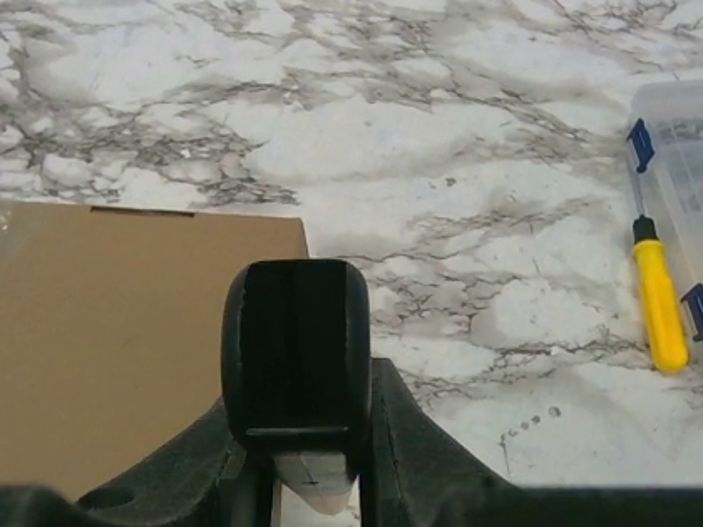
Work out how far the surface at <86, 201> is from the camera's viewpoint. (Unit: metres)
The depth is 0.447 m.
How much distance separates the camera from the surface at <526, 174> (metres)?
That's 0.450 m.
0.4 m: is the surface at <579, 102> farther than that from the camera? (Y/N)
Y
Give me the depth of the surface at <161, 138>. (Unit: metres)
That's 0.471 m.
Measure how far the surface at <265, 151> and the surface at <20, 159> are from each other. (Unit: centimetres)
About 17.3 cm apart.
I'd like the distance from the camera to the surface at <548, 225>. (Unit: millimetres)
It's 430 mm away.
